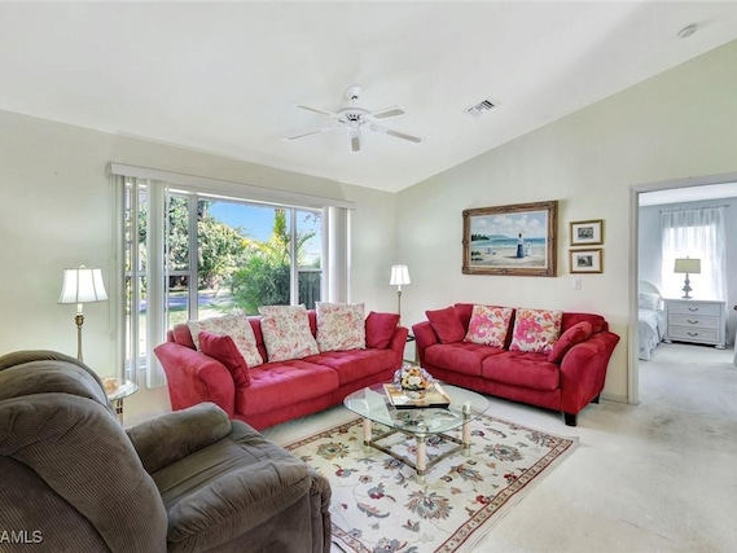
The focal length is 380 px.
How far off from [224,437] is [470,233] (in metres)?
3.80

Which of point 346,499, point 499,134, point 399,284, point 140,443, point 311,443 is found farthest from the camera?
point 399,284

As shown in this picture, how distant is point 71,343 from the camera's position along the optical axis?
2.94 metres

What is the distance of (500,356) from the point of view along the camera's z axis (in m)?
3.64

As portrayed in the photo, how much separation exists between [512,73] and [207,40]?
7.49 ft

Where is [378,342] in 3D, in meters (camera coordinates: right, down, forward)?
(0.11, 0.69, 3.99)

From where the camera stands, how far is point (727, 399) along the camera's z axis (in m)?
3.72

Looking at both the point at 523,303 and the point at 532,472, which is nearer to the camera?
the point at 532,472

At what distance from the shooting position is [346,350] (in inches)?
152

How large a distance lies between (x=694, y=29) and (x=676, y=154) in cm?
98

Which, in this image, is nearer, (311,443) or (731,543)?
(731,543)

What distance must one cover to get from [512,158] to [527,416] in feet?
9.30

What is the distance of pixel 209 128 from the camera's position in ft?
10.8

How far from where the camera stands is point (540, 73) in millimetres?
3184

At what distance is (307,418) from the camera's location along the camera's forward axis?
10.9ft

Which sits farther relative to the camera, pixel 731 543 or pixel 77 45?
pixel 77 45

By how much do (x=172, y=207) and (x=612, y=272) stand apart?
4.25 metres

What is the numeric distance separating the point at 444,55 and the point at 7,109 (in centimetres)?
306

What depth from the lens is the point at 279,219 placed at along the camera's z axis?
4.53 metres

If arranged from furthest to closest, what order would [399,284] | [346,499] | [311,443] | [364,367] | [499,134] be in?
[399,284] → [499,134] → [364,367] → [311,443] → [346,499]

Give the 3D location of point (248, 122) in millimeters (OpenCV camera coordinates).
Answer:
(-1029, -1316, 3285)

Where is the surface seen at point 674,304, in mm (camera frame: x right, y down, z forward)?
(4995, 466, 6297)

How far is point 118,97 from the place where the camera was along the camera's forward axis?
2.71m
